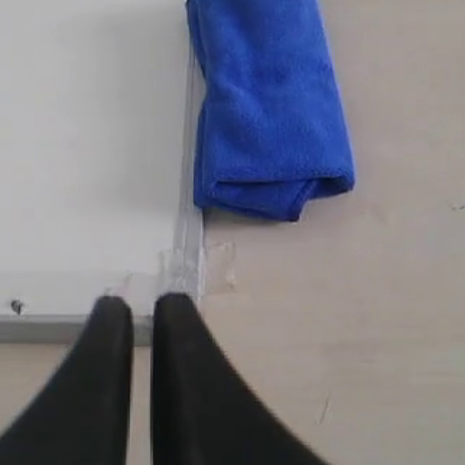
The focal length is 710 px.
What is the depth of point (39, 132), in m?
0.479
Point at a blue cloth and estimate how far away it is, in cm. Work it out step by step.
Position in the image: (269, 88)
Edge pixels: (204, 94), (340, 89)
Apparent span = sqrt((340 - 204)^2 + (94 - 89)^2) = 136 px
Real span ≈ 7.9 cm
Distance from the camera = focal length * real span / apparent span = 710 * 7.9 / 136 = 41.2 cm
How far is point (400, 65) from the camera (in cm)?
43.4
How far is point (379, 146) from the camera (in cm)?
41.2
